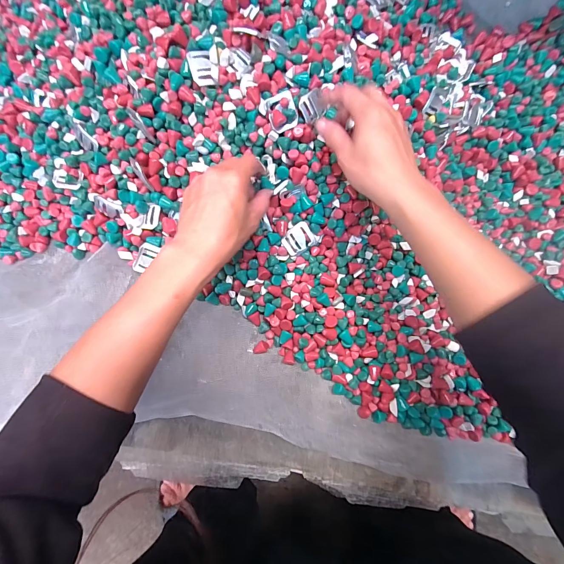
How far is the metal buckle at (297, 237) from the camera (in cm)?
35.0
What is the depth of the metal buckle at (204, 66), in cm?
30.6
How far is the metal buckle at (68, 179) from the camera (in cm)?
34.8
